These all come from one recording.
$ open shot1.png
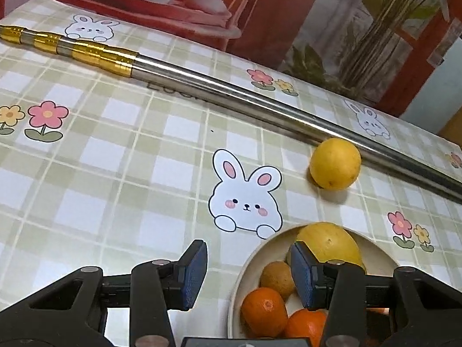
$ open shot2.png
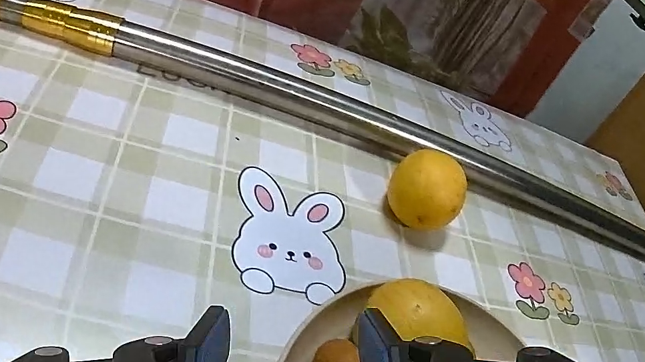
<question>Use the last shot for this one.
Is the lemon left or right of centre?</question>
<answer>right</answer>
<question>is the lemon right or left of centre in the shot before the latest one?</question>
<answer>right</answer>
